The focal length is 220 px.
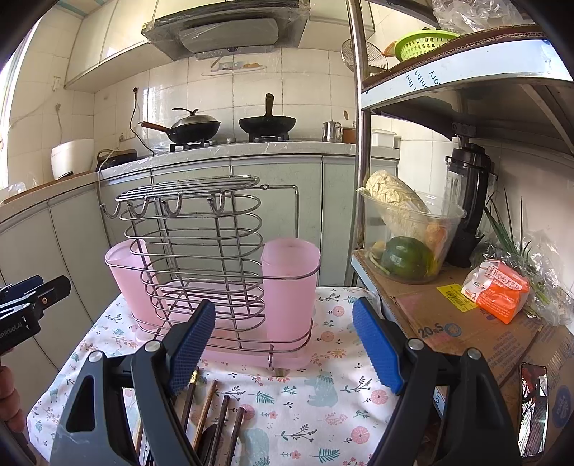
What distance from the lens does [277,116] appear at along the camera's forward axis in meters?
0.956

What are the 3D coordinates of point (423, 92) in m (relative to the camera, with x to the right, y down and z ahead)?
(0.192, -0.211, 0.210)

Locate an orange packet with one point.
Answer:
(498, 290)

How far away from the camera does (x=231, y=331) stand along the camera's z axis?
281mm

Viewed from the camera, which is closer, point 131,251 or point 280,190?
point 131,251

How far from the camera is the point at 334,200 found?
972 millimetres

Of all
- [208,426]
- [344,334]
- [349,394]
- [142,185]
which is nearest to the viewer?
[208,426]

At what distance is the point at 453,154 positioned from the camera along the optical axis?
16.09 inches

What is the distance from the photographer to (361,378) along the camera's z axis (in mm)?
238

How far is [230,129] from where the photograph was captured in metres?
1.301

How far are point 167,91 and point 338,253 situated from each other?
1.578 meters

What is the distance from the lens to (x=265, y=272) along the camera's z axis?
8.13 inches

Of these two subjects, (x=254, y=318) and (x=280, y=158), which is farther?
(x=280, y=158)

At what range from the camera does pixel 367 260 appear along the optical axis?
47.0 centimetres

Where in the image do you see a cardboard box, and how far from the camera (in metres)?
(448, 322), 0.268 metres

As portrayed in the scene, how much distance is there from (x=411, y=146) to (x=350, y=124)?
1.649 ft

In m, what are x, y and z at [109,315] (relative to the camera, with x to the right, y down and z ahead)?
(-0.351, 0.143, 0.318)

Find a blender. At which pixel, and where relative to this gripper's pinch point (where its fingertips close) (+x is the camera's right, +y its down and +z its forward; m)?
(466,200), offset (0.409, -0.134, 0.242)

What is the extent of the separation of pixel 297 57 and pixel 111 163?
137.2cm

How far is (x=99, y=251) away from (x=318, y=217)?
1.164 m
